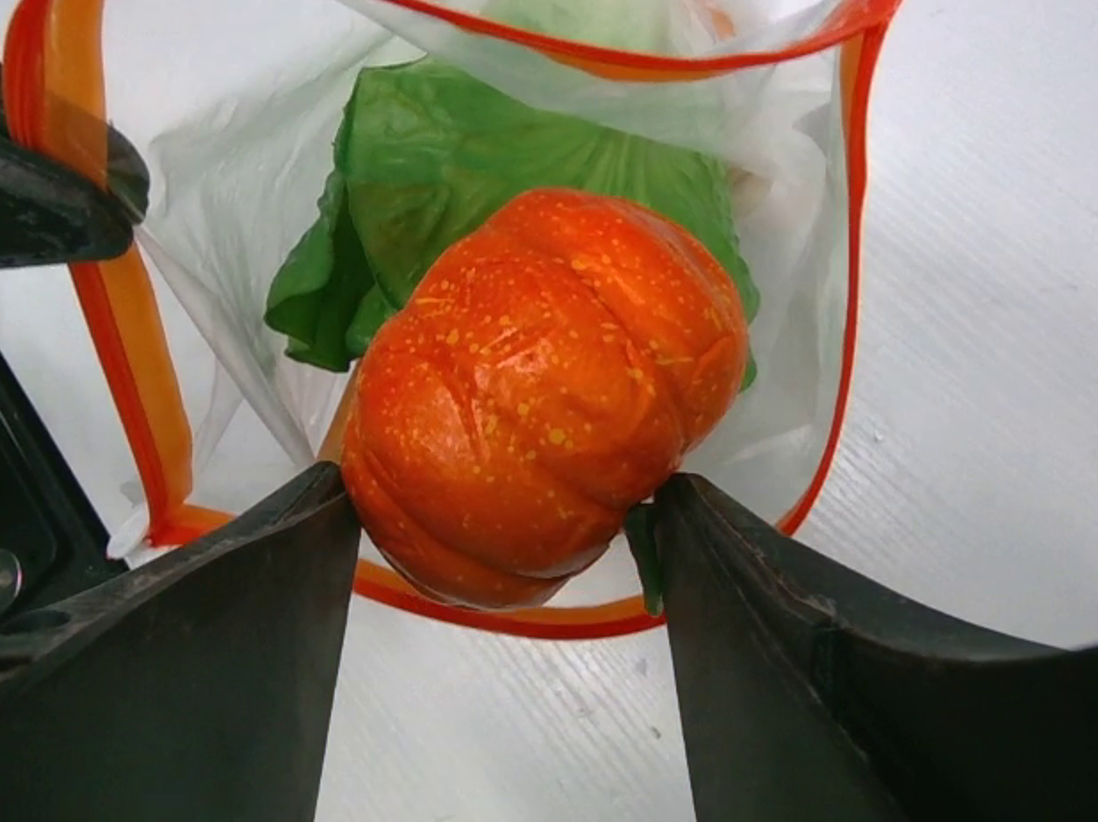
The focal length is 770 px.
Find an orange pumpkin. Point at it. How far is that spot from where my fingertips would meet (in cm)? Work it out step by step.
Where the fingertips would meet: at (507, 486), depth ~ 14.9 cm
Orange pumpkin: at (550, 372), depth ~ 11.2 cm
Forward = object depth - fingertip depth = 11.2 - 14.9 = -3.7 cm
Right of the fingertips ~ 0.7 cm
Down from the fingertips ~ -2.1 cm
Distance = sqrt(forward**2 + right**2 + down**2) = sqrt((-3.7)**2 + 0.7**2 + (-2.1)**2) = 4.3 cm
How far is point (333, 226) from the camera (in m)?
0.19
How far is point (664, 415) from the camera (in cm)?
11.5
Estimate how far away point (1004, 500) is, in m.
0.26
